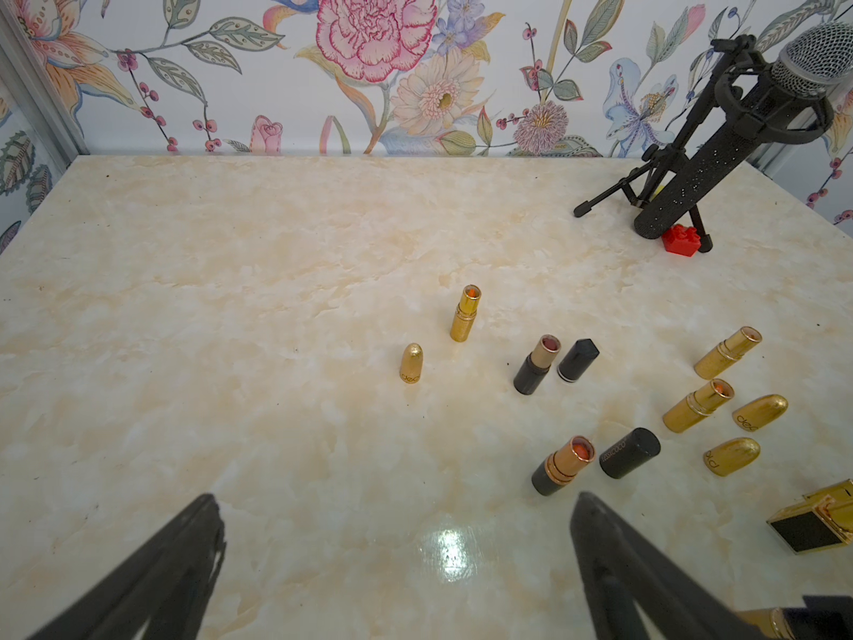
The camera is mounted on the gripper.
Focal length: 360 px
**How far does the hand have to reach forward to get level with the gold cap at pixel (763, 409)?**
Around 175 millimeters forward.

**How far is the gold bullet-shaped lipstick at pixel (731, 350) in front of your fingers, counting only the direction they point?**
213 millimeters in the pointing direction.

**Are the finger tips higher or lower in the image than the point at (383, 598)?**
In the image, the finger tips appear higher than the point at (383, 598).

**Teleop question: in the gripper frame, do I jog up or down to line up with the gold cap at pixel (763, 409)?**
It's down in the gripper's frame.

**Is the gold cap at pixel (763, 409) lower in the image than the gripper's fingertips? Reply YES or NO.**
NO.

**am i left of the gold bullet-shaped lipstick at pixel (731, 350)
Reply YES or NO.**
YES

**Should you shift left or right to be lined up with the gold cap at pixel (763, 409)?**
Right, that's it.

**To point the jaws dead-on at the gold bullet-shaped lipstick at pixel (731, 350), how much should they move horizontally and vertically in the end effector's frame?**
You'd move 303 millimeters right and 89 millimeters down.

